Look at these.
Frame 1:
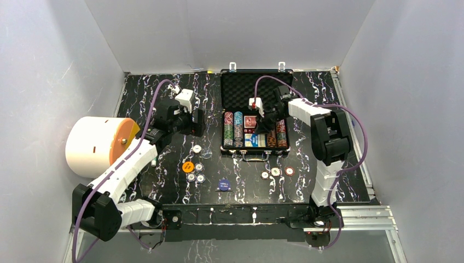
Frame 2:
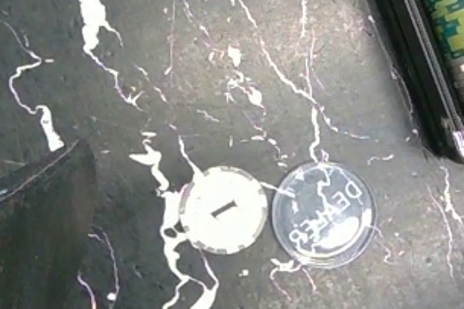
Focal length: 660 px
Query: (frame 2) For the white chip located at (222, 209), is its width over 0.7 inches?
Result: Yes
